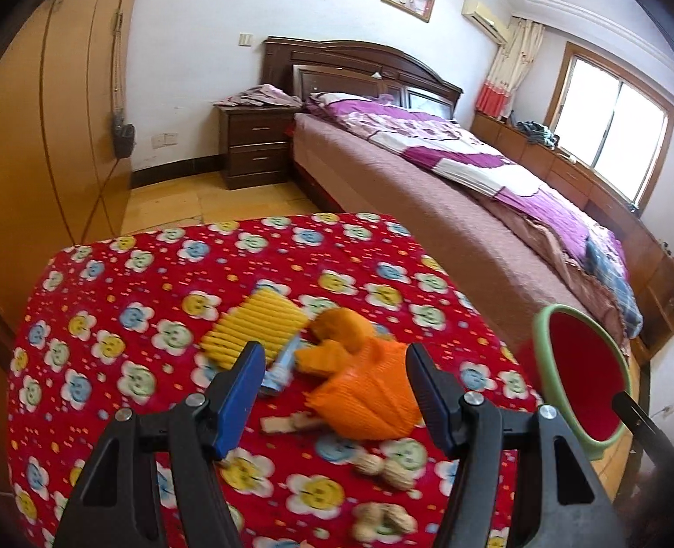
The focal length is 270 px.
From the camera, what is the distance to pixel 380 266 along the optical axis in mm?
328

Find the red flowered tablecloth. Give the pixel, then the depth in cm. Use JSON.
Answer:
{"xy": [122, 302], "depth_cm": 21.6}

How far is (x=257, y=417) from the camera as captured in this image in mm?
176

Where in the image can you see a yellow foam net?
[254,329]

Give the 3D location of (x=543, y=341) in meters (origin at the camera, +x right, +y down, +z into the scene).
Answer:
(0.248, 0.080, 0.246)

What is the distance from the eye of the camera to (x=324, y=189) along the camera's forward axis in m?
1.359

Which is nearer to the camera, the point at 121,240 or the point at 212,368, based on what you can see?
the point at 212,368

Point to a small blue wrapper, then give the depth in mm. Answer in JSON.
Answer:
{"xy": [280, 368], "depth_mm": 194}

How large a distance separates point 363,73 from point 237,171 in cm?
125.1

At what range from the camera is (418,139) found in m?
1.318

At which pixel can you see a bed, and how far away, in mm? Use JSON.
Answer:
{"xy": [429, 197], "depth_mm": 848}

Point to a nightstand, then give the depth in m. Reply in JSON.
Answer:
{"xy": [254, 145], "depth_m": 1.403}

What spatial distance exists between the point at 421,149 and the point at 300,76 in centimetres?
101.9

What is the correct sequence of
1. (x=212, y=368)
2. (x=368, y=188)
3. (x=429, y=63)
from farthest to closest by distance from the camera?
(x=429, y=63), (x=368, y=188), (x=212, y=368)

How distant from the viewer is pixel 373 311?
27.5cm

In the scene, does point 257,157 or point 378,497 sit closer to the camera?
point 378,497

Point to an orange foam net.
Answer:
(367, 394)

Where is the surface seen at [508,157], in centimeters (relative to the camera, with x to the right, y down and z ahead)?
(196.5, -133.6, 241.8)

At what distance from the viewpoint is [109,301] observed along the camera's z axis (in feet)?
0.696

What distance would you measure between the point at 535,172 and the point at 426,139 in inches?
72.75

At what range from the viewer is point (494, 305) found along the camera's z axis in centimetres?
68.2

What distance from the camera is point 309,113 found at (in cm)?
148.6

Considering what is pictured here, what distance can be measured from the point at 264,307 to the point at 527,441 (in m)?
0.206
